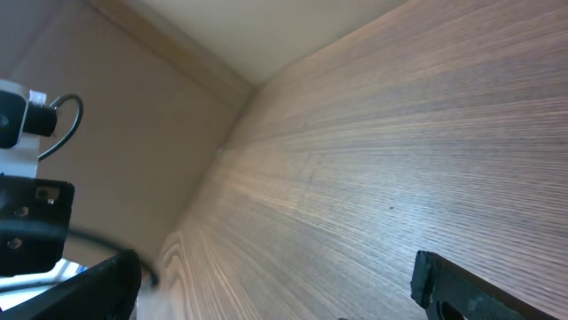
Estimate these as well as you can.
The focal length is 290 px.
Question: What's the camera's distance to point (363,41)?
A) 50.8 centimeters
B) 74.0 centimeters
C) 107.6 centimeters
Answer: A) 50.8 centimeters

Question: I want the one farther from the camera, point (74,211) or point (240,226).
A) point (74,211)
B) point (240,226)
Answer: A) point (74,211)

Question: Estimate the distance that separates point (363,41) and point (500,131).
A) 58.6 centimeters
B) 34.2 centimeters
Answer: B) 34.2 centimeters

Question: Depth estimate for point (237,97), please.
A) 102.0 centimeters
B) 48.4 centimeters
Answer: A) 102.0 centimeters

Question: From the camera's point of view, is point (500,131) or point (204,265) farther away?
A) point (204,265)
B) point (500,131)
Answer: A) point (204,265)

Question: How far does point (74,211) sit from point (262,302)?
A) 140.0 centimeters
B) 74.6 centimeters
Answer: B) 74.6 centimeters

